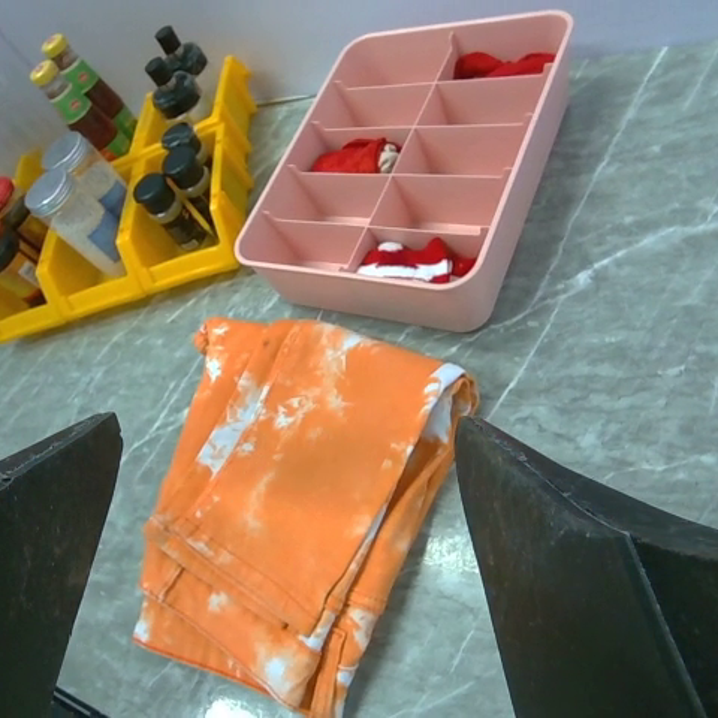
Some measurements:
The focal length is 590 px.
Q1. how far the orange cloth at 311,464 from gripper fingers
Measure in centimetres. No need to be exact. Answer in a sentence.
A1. The orange cloth at 311,464 is located 32 cm from the end effector's fingertips.

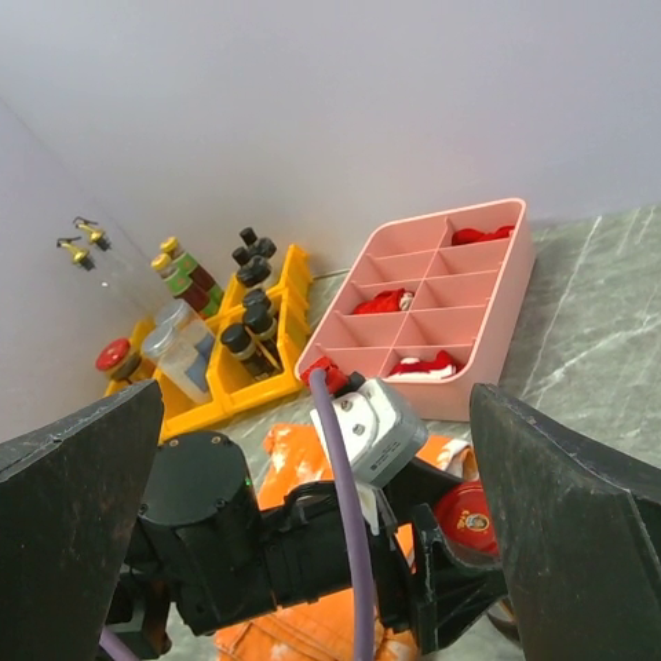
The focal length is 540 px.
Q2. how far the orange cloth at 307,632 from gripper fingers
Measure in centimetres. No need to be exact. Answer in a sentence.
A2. The orange cloth at 307,632 is located 41 cm from the end effector's fingertips.

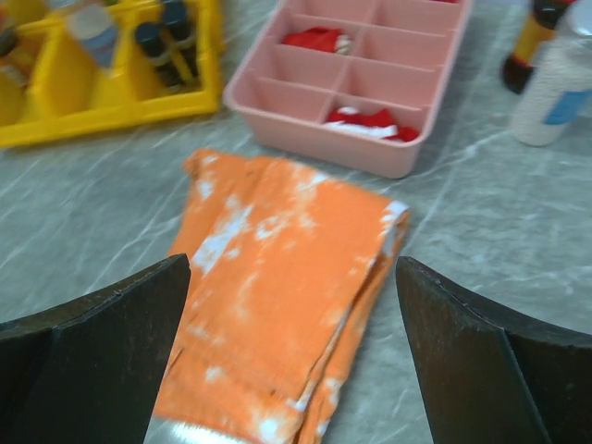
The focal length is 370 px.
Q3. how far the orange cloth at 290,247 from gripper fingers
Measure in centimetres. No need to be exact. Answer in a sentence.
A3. The orange cloth at 290,247 is located 24 cm from the end effector's fingertips.

